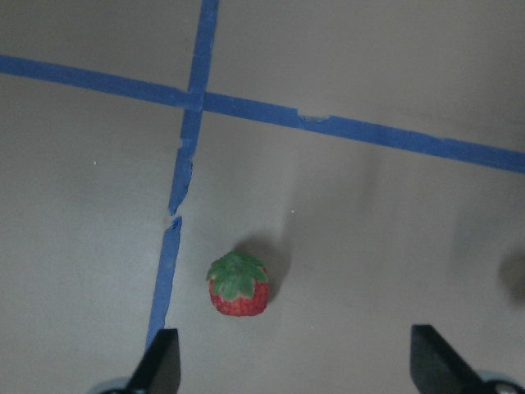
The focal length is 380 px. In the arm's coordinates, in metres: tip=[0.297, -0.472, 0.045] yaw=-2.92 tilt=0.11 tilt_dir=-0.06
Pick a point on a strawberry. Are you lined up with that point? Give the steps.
Strawberry: pixel (238, 277)
Where the gripper would land: (295, 295)
Offset right in the picture ≈ -0.028 m
Offset up in the picture ≈ 0.019 m
Picture right, in the arm's axes = (cos(yaw), sin(yaw)) = (cos(-2.92), sin(-2.92)) = (-0.976, -0.220)
Picture up, in the arm's axes = (-sin(yaw), cos(yaw)) = (0.220, -0.976)
Move = offset right × picture right + offset up × picture up = -0.028 × (-0.976, -0.220) + 0.019 × (0.220, -0.976) = (0.032, -0.012) m
Goal = tip + move = (0.297, -0.472) + (0.032, -0.012) = (0.329, -0.484) m
Distance to move = √(0.032² + (-0.012)²) = 0.034 m
Lined up (within 0.02 m)? 0.034 ≥ 0.02, so no
